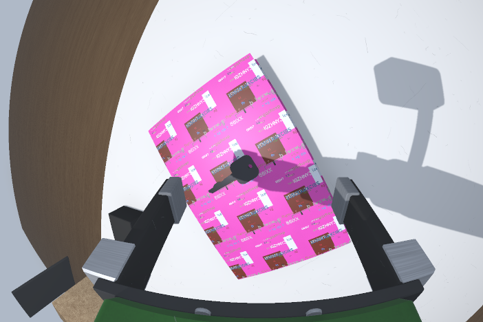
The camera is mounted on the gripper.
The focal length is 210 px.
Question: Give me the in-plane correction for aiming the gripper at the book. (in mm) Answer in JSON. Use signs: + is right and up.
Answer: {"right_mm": 2, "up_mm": -45}

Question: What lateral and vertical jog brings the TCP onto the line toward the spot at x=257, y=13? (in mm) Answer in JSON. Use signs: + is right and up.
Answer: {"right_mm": -2, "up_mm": 134}

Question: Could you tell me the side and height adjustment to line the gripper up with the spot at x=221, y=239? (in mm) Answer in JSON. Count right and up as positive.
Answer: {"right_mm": -38, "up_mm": -89}

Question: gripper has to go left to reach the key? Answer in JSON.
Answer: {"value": true}

